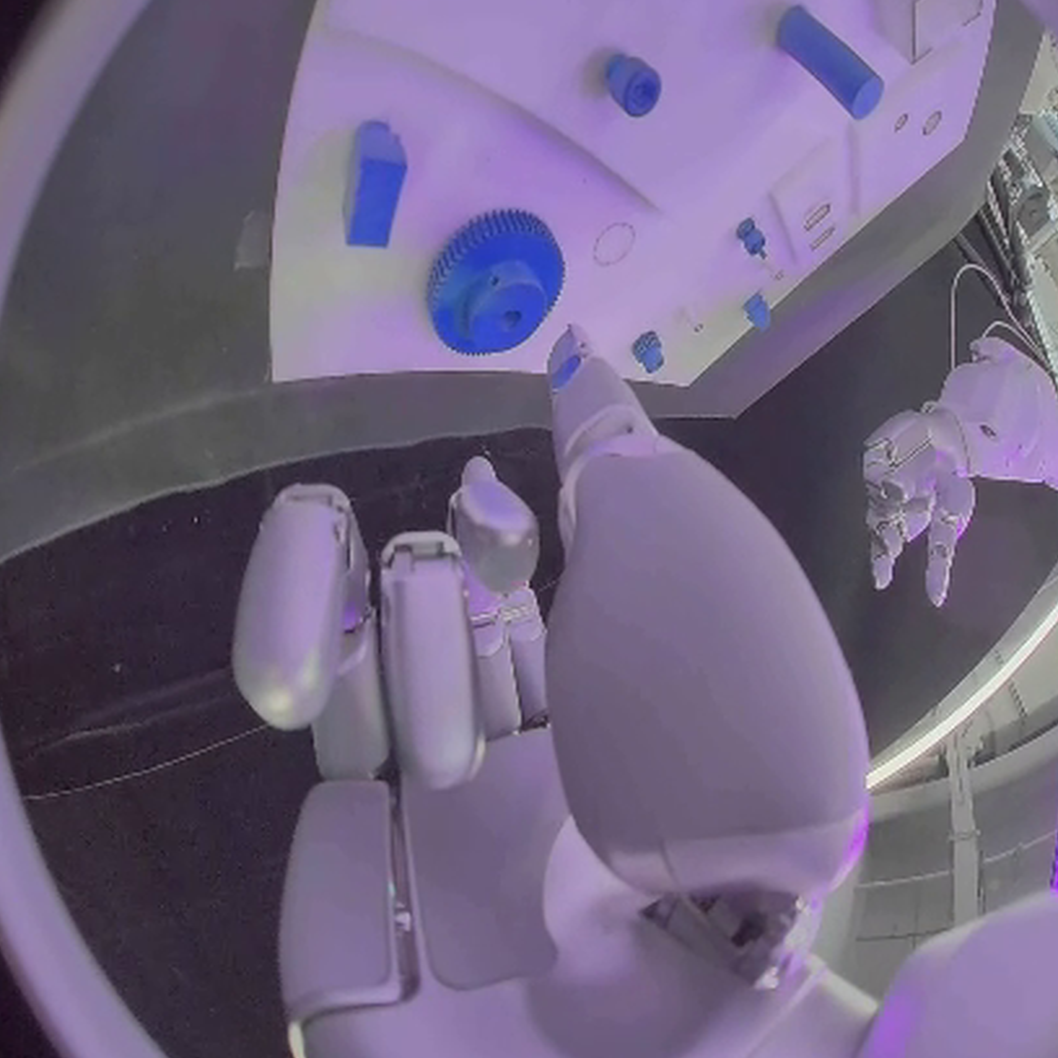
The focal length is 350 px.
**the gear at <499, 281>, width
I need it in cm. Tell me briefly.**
The gear at <499, 281> measures 5.8cm across.

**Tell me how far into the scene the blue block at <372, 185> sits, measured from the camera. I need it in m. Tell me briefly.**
From the lens, the blue block at <372, 185> is about 0.060m away.

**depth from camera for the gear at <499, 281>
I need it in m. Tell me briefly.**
From where the picture was taken, the gear at <499, 281> is about 0.118m away.

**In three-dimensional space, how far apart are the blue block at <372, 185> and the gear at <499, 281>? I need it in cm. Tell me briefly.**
The distance from the blue block at <372, 185> to the gear at <499, 281> is 6.2cm.

